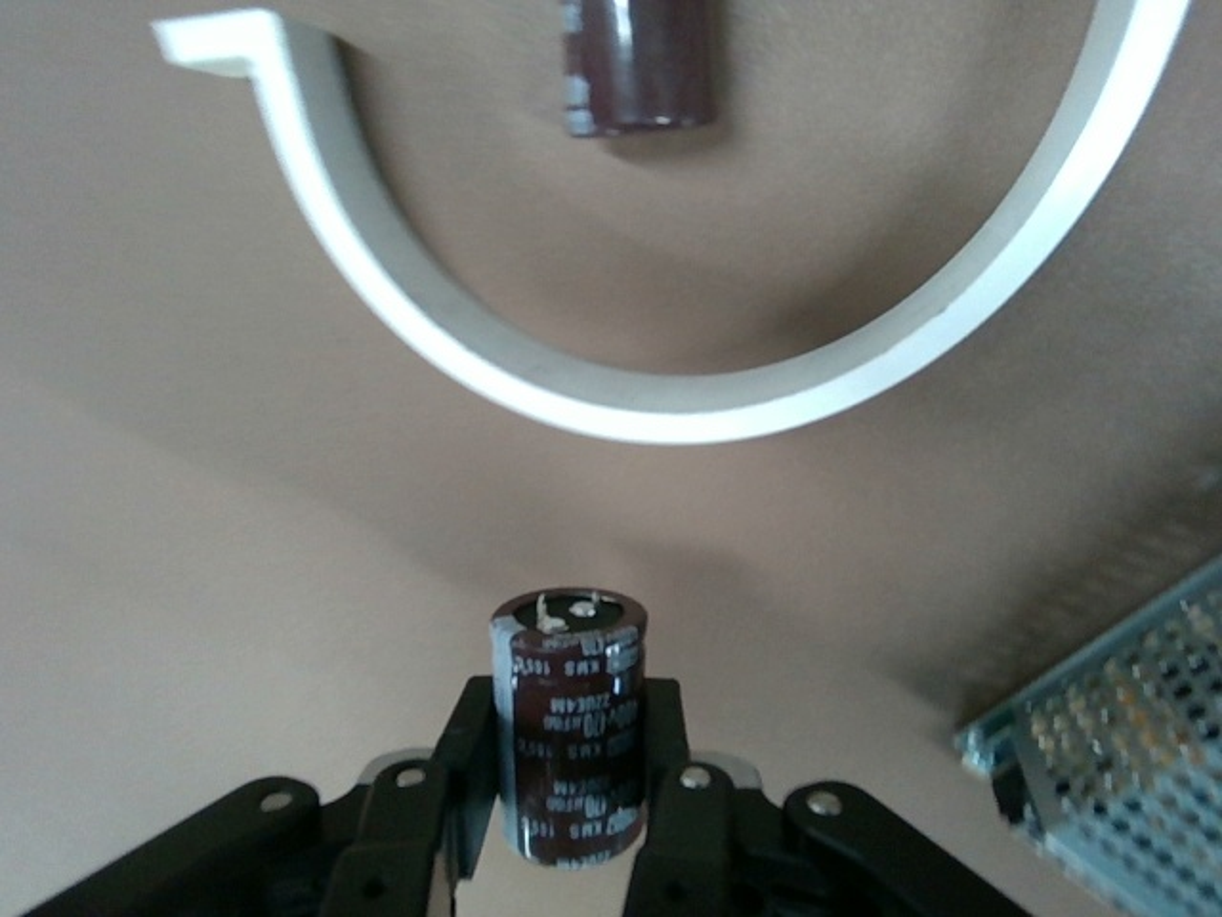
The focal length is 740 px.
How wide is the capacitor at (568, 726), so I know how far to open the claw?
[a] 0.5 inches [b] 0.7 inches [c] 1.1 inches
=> c
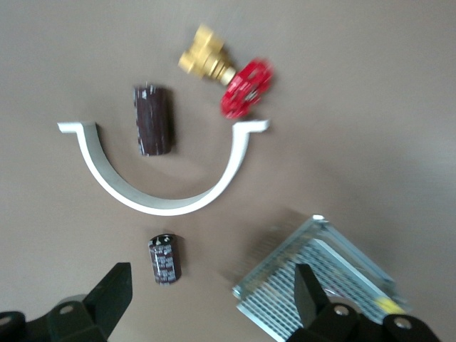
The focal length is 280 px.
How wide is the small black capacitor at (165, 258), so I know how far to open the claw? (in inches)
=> 1.1 inches
